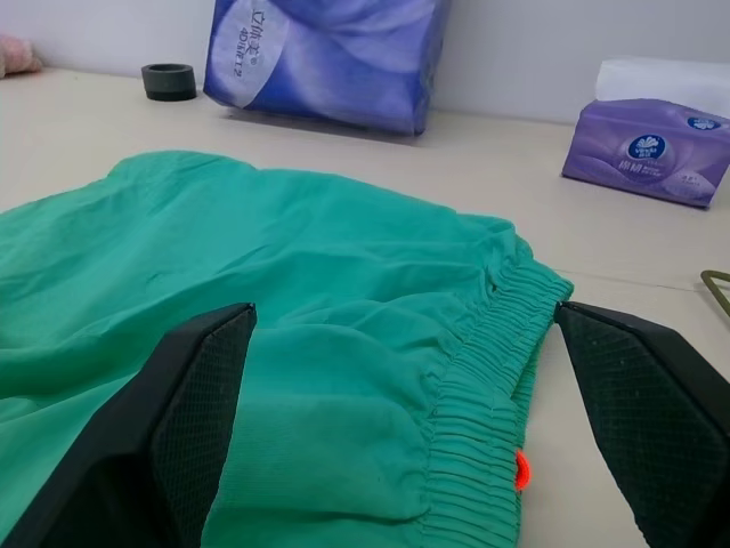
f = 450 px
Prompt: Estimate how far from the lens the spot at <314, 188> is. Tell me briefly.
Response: Approximately 30.9cm.

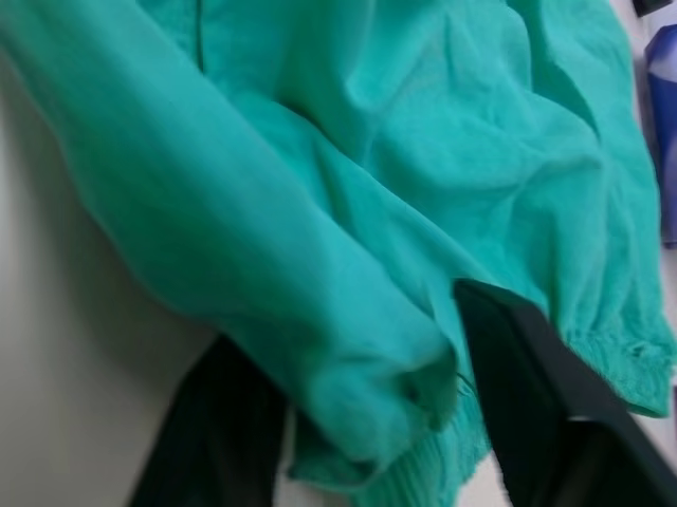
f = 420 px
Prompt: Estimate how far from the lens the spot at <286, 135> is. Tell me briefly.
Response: Approximately 8.9cm.

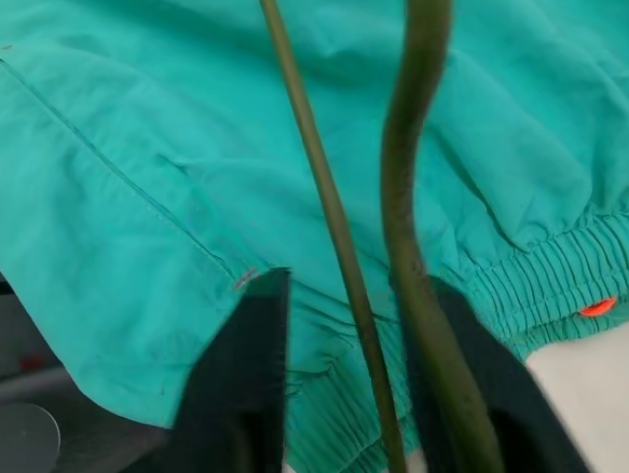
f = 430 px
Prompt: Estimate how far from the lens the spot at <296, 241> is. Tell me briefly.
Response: Approximately 12.9cm.

